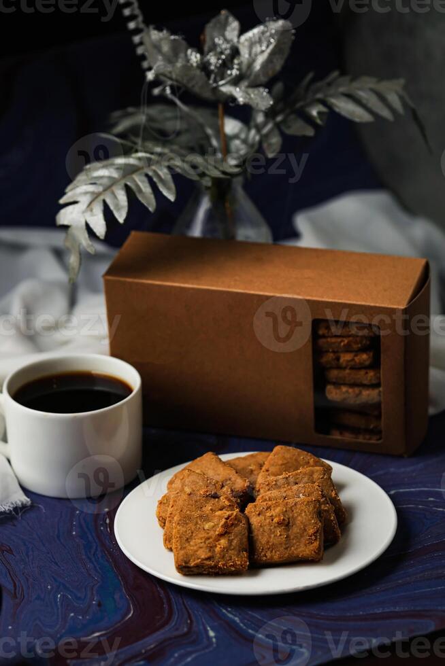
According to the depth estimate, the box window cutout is 0.902 m from the camera.
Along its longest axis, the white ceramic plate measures 0.164 m.
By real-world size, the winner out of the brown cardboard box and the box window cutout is the brown cardboard box.
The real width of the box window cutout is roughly 0.043 m.
